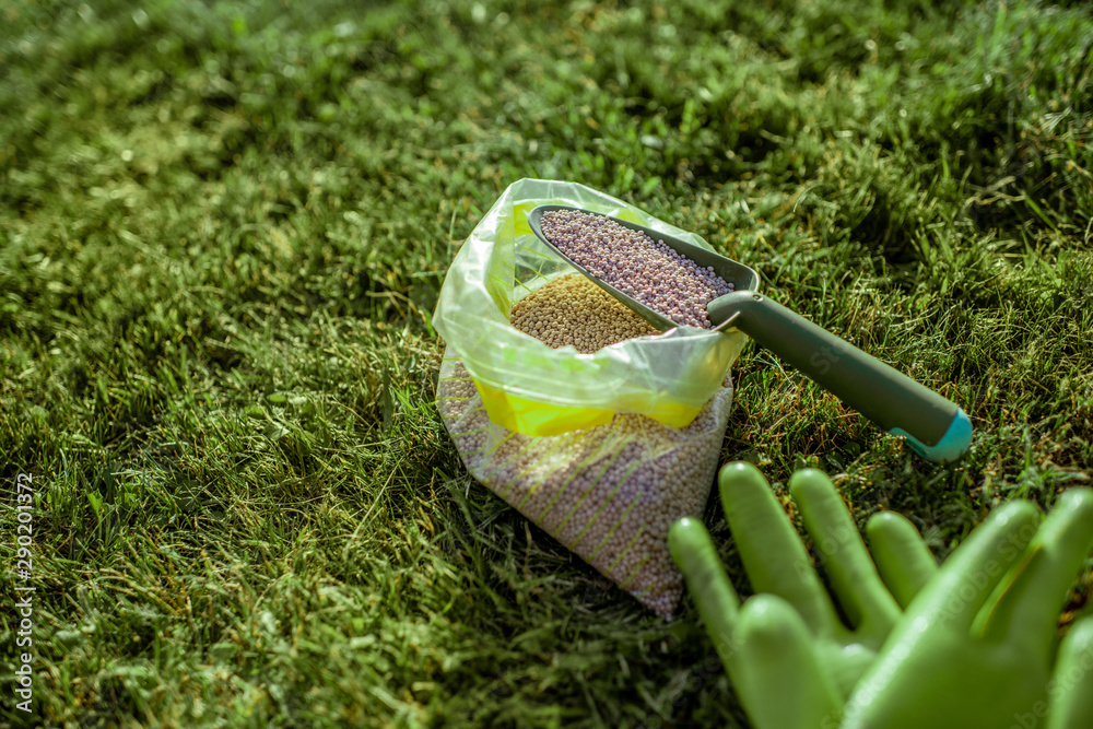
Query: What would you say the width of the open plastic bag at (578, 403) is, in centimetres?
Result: Around 17.7cm
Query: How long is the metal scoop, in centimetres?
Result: Around 27.8cm
